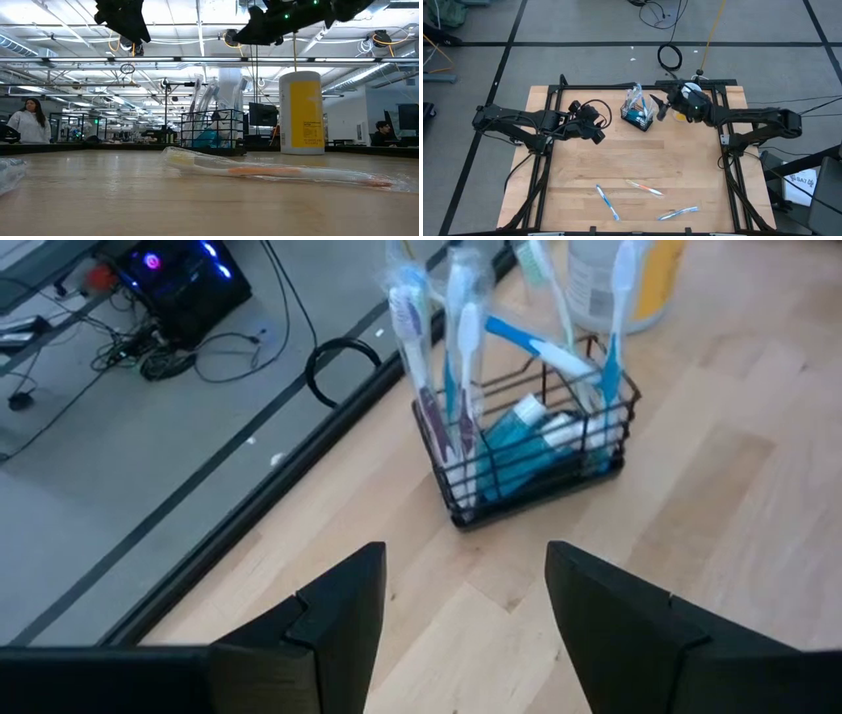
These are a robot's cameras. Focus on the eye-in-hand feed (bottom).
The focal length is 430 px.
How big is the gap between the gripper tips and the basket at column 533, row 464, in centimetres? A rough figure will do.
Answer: Looks like 25 centimetres.
